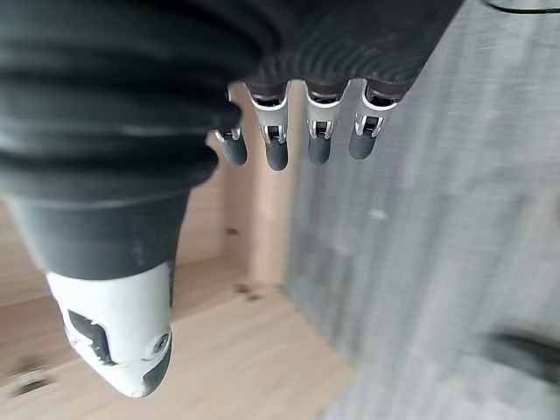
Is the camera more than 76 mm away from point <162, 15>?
no
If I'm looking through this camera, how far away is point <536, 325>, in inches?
That's 20.1 in.
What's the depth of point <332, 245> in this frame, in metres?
The camera is 0.748 m from point <332, 245>.
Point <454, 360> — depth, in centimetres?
61.5 cm, roughly.
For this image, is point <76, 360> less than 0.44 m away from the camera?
no
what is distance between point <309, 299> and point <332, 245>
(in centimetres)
Roughly 19.7 cm in a straight line.
